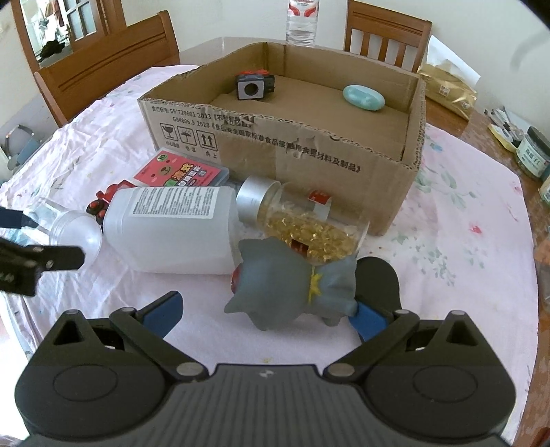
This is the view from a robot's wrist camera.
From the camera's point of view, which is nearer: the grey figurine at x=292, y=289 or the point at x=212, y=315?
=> Should be the grey figurine at x=292, y=289.
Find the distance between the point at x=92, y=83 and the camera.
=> Roughly 0.424 m.
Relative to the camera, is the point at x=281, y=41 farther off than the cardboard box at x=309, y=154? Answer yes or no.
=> Yes.
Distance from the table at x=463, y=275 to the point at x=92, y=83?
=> The distance is about 0.753 m.
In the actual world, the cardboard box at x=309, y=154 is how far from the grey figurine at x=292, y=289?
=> roughly 0.089 m
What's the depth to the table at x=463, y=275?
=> Approximately 0.175 m.
